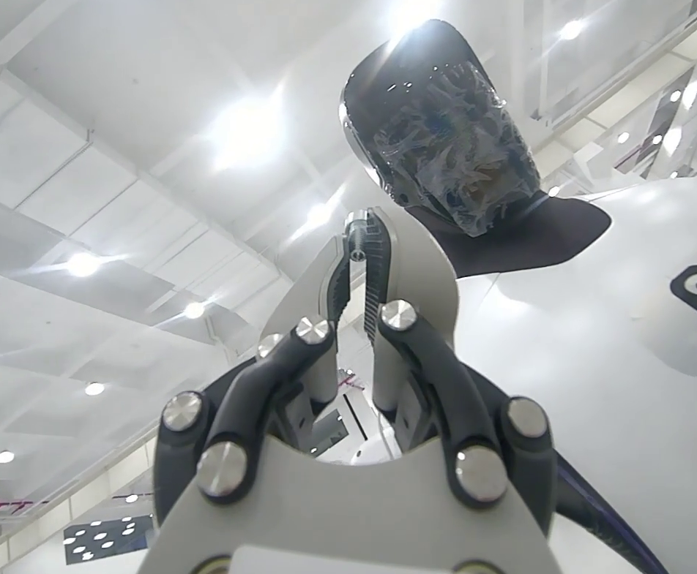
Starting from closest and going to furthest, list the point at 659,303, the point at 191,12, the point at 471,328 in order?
1. the point at 659,303
2. the point at 471,328
3. the point at 191,12

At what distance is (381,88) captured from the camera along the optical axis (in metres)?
0.317

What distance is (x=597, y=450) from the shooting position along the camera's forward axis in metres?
0.226

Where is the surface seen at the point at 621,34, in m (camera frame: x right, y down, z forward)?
(3.405, -3.080, 3.719)

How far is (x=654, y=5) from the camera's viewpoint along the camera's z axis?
3.474 meters

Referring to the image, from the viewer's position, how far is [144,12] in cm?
231.4

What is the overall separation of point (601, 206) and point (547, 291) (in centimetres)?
11.2

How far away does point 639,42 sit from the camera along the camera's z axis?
3861 mm

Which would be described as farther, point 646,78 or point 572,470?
point 646,78

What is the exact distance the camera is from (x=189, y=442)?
72 millimetres

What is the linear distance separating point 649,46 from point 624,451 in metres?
6.182

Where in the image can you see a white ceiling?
(13, 82)

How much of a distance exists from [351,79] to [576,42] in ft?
16.784

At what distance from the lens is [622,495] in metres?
0.221

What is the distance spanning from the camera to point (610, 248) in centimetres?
26.0

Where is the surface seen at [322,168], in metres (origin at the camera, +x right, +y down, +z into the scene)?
(-0.234, -1.367, 3.904)

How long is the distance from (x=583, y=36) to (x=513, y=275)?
5.197 metres

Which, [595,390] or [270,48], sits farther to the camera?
[270,48]
